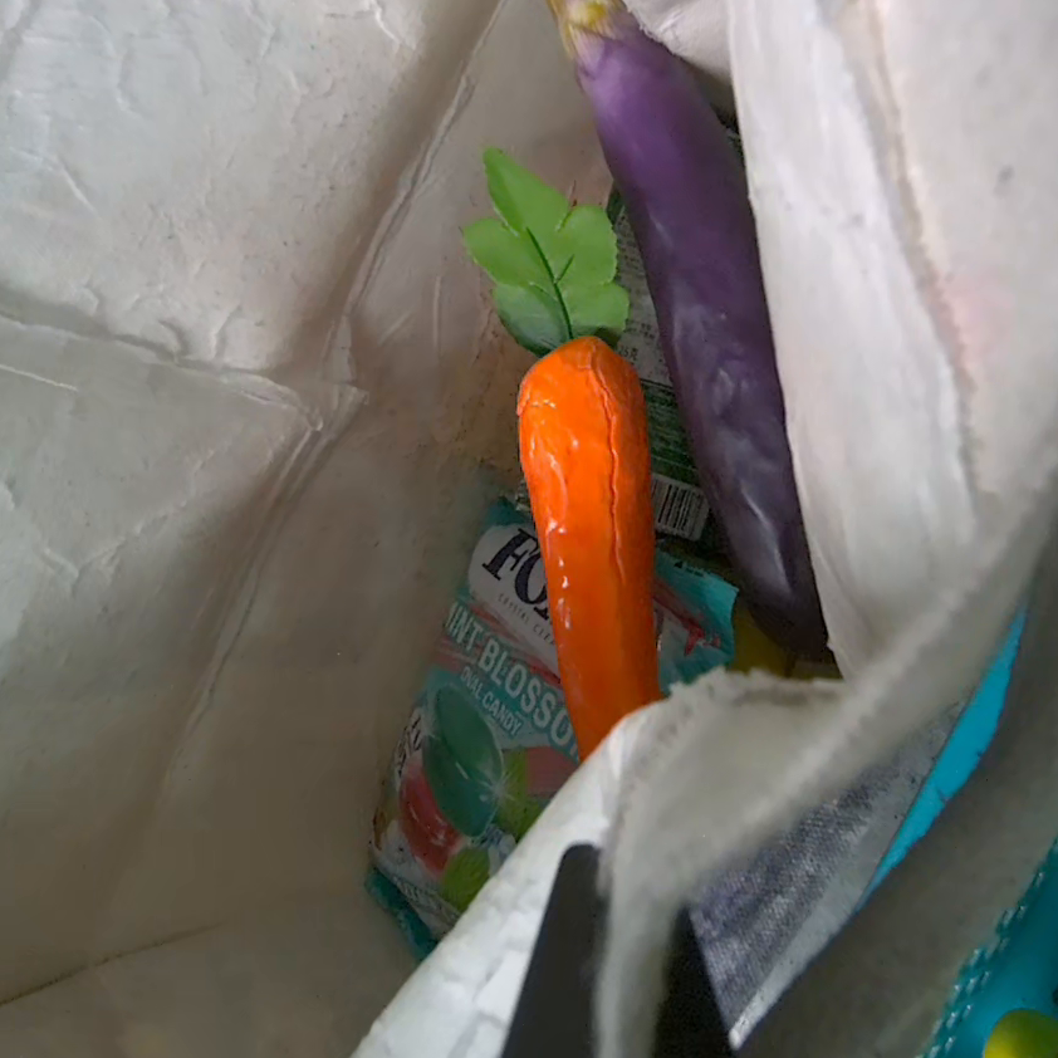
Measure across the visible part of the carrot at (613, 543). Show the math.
Physical span ≈ 3.2 cm
Edge pixels: (542, 552), (654, 538)
Span in pixels = √((654 - 542)² + (552 - 538)²) = 113 px
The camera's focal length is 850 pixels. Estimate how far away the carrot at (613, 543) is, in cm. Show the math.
Depth = focal length × physical span / span in pixels = 850 × 3.2 / 113 = 24.1 cm
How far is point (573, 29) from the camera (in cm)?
23.4
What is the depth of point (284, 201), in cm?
21.9
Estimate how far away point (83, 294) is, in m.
0.198
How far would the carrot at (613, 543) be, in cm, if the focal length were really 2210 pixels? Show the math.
Depth = focal length × physical span / span in pixels = 2210 × 3.2 / 113 = 62.6 cm
